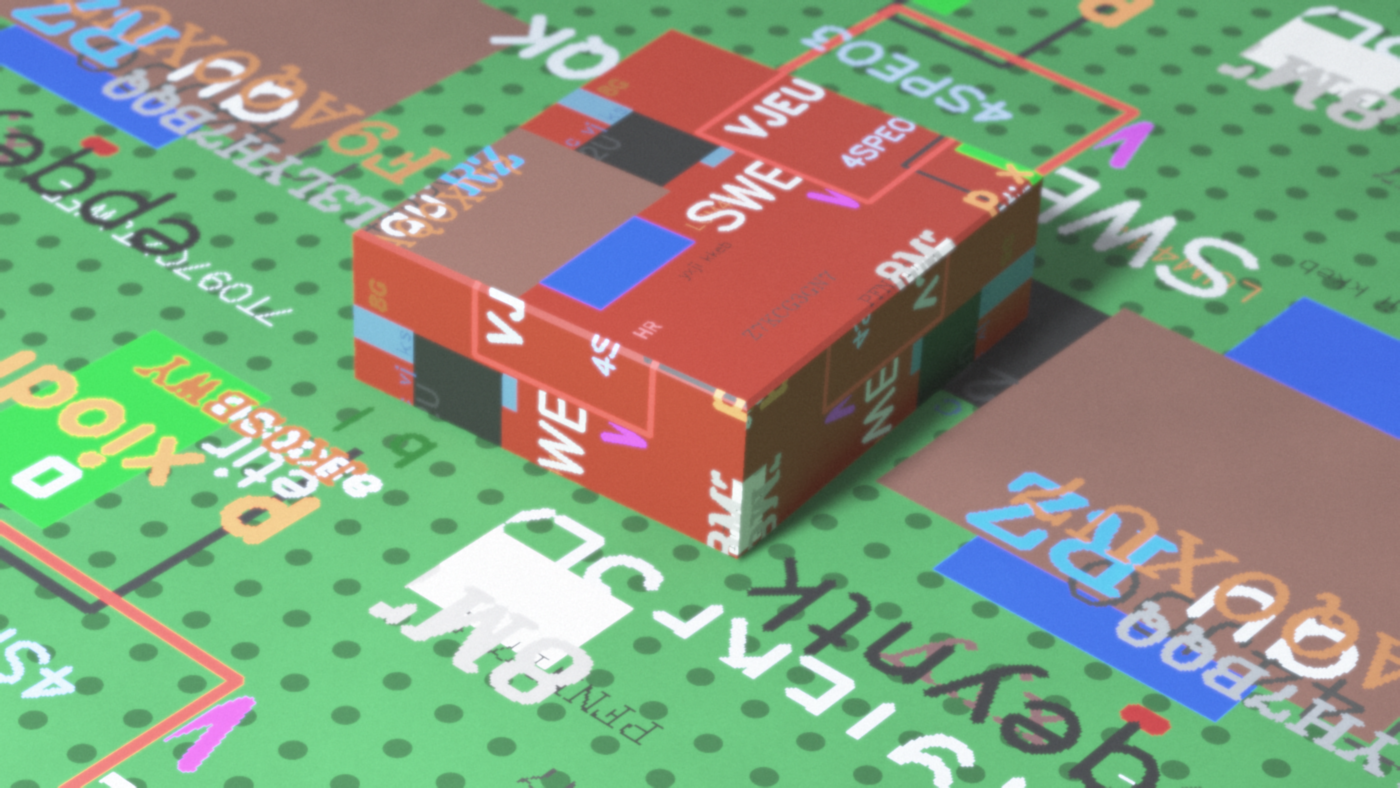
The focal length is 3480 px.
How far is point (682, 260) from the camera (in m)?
0.524
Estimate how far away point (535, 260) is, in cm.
52.2
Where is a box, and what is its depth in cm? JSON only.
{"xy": [696, 286], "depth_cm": 51.9}
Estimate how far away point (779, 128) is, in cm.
55.7
